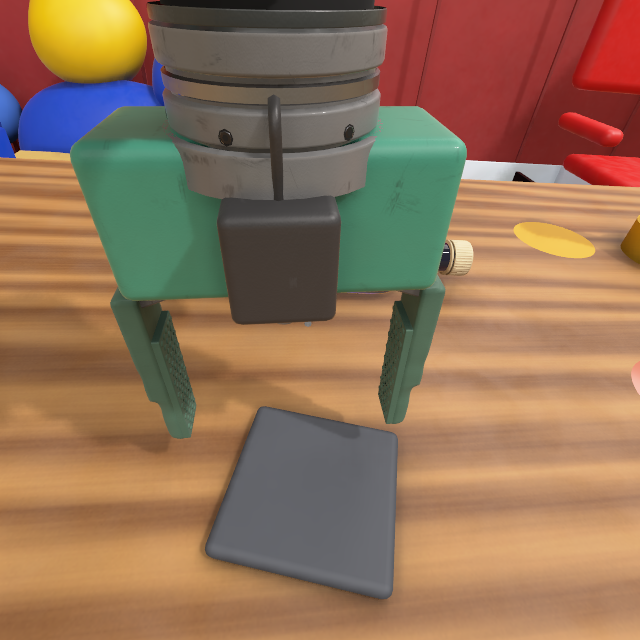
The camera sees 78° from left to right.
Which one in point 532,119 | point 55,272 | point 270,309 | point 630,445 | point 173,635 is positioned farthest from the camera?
point 532,119

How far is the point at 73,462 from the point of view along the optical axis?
0.740 feet

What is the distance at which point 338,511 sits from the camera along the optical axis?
207mm

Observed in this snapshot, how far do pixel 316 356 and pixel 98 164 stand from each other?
22.3 centimetres

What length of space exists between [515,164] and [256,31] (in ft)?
9.503

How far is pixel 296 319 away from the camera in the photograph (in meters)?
0.119

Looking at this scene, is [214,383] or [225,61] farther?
[214,383]

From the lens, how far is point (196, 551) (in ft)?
0.641

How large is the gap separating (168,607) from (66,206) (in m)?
0.461

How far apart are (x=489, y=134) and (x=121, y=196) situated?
3.103 meters

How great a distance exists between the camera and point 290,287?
11.1cm

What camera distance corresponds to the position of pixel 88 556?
19.0 centimetres

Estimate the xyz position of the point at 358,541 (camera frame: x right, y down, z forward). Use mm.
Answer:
(19, 110, 196)

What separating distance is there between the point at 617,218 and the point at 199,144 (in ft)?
2.271

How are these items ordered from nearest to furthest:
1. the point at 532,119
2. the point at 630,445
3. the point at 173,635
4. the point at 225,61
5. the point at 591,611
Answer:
1. the point at 225,61
2. the point at 173,635
3. the point at 591,611
4. the point at 630,445
5. the point at 532,119

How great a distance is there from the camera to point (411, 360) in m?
0.185

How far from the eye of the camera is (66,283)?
13.98 inches

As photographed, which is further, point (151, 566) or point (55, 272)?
point (55, 272)

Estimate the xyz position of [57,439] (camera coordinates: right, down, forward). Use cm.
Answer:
(-15.6, 7.1, 23.6)

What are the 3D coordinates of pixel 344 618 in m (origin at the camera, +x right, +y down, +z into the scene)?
(0.011, 0.135, 0.179)

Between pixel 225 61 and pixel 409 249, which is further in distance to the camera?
pixel 409 249

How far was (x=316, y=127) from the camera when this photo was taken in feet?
0.324

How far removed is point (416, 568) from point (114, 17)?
91.27 inches
